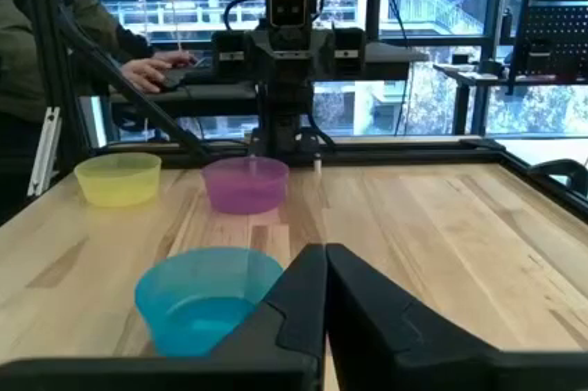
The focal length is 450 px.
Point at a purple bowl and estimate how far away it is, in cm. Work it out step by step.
Location: (244, 179)
Edge pixels: (205, 185), (286, 185)
Apparent size = 286 − 205 = 81 px
Real size ≈ 10.7 cm
Depth = focal length × real size / apparent size = 450 × 10.7 / 81 = 59.4 cm
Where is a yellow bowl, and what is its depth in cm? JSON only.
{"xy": [118, 176], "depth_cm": 66.5}
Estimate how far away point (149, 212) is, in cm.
59.7
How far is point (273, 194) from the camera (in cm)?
60.1
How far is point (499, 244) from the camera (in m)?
0.499
